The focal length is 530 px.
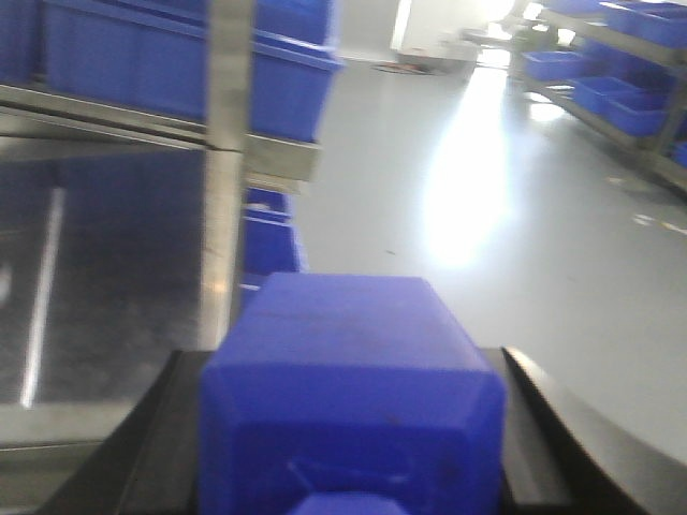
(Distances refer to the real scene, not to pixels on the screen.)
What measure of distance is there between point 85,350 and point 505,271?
1887mm

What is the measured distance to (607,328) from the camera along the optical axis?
5.971ft

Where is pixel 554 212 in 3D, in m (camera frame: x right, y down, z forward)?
(1.045, -0.132, 2.620)

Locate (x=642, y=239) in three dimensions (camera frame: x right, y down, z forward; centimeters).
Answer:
(138.3, 0.1, 245.9)

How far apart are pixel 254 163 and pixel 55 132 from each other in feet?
1.047

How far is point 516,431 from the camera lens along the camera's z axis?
87 millimetres

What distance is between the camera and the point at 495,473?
0.073 m

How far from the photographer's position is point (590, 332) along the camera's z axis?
5.902 ft

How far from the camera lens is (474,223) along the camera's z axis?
7.987ft

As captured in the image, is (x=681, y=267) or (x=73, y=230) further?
(x=681, y=267)

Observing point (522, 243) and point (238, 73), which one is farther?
point (522, 243)

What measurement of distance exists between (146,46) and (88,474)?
0.899m

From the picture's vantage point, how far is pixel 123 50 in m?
0.858

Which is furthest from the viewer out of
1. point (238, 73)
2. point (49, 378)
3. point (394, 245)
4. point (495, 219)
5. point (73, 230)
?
point (495, 219)

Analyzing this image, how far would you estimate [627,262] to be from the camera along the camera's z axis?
2260 millimetres

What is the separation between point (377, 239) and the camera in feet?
7.213

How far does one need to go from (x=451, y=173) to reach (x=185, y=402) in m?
2.934

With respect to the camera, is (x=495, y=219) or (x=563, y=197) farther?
(x=563, y=197)

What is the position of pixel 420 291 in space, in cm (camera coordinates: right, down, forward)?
(1.5, 1.0, 10.4)

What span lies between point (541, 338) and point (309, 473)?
1.817 m

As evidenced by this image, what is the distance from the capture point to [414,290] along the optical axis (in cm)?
10.4

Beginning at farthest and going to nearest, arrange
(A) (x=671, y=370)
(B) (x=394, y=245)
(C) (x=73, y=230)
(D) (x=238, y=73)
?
(B) (x=394, y=245), (A) (x=671, y=370), (D) (x=238, y=73), (C) (x=73, y=230)

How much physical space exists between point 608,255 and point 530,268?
1.371 feet
